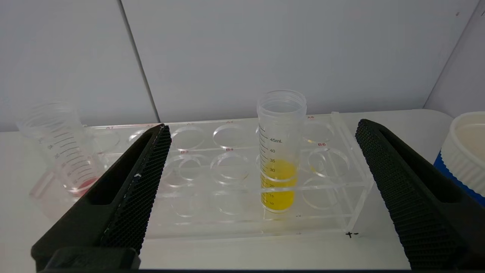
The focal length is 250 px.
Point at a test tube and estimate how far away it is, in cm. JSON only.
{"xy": [282, 104], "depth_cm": 16.3}
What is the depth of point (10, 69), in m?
0.295
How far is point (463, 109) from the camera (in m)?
0.313
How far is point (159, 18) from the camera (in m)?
0.268
